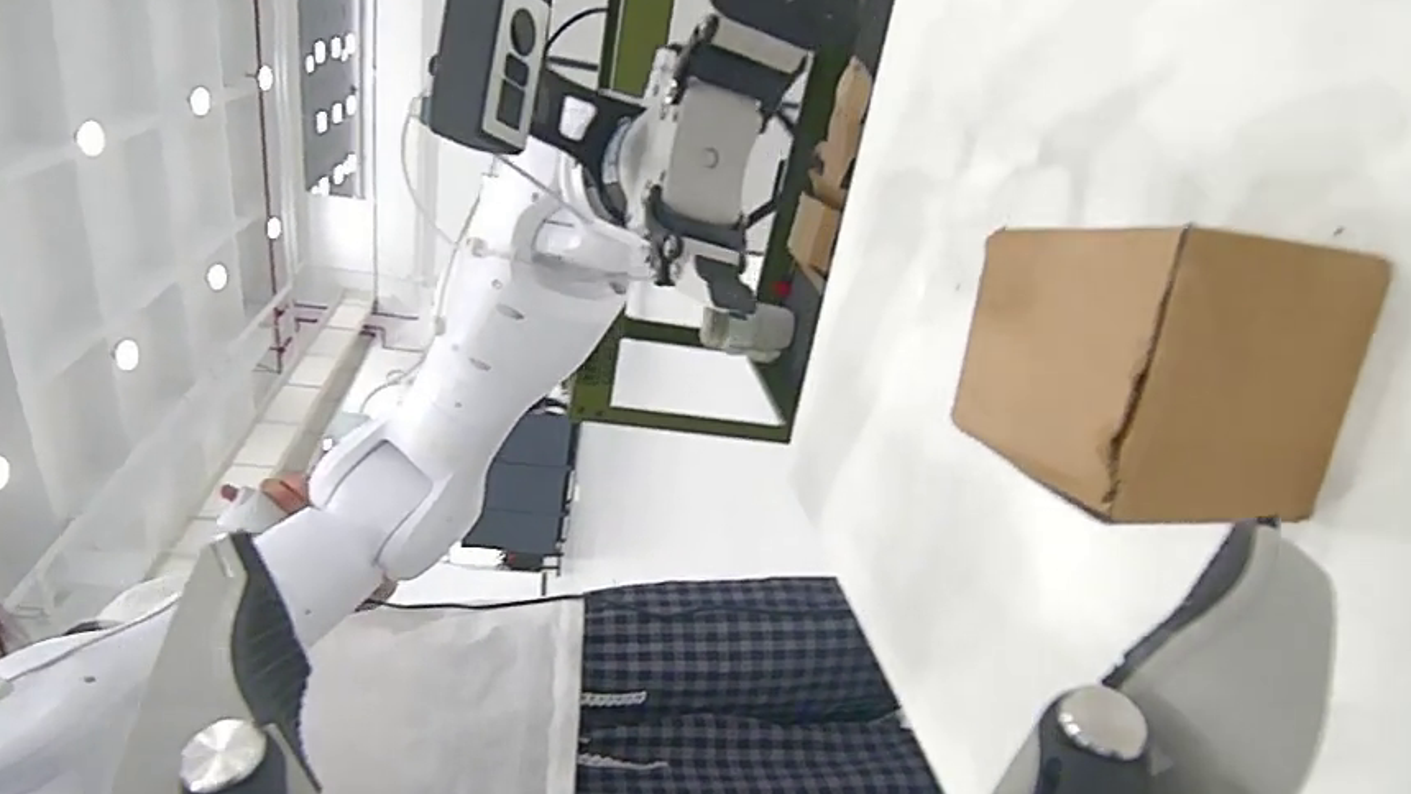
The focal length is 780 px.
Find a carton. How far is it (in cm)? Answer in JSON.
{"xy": [1168, 373], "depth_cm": 21.7}
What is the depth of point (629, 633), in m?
0.82
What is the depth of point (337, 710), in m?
0.72
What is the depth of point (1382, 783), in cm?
21.2
